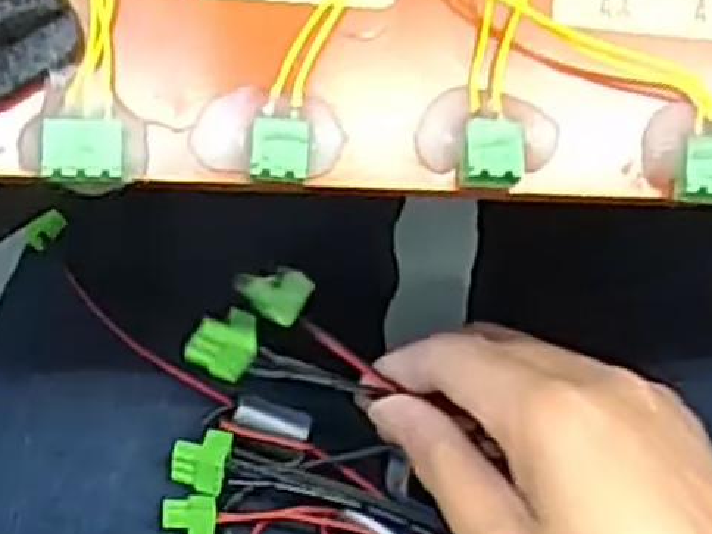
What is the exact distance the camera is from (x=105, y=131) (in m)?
0.236

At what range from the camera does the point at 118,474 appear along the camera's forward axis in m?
0.379

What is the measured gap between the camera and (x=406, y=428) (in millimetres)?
356

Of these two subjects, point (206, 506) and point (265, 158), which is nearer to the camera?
point (265, 158)

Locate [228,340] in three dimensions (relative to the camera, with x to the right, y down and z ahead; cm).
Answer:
(-3.9, 2.3, 34.4)

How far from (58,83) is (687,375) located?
0.829ft

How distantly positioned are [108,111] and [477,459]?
0.160 meters

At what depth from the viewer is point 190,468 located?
376mm

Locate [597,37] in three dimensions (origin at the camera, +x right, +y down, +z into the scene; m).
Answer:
(0.052, -0.050, 0.255)

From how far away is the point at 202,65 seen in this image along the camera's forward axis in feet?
0.818

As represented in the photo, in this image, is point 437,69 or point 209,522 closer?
point 437,69

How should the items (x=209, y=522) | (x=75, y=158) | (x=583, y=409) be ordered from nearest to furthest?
1. (x=75, y=158)
2. (x=583, y=409)
3. (x=209, y=522)

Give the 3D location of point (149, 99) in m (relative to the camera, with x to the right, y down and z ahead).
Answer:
(-0.046, -0.037, 0.247)

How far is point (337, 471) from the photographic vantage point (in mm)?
400

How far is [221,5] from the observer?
25.1cm

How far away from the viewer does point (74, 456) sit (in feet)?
1.251

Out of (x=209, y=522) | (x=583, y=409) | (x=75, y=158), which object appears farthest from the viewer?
(x=209, y=522)

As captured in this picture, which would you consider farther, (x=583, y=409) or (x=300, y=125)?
(x=583, y=409)

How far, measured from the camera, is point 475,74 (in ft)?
0.822

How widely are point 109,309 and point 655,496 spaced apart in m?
0.195

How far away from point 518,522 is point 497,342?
0.056 meters

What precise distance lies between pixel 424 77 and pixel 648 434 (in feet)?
0.422

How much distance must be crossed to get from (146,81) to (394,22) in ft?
0.185
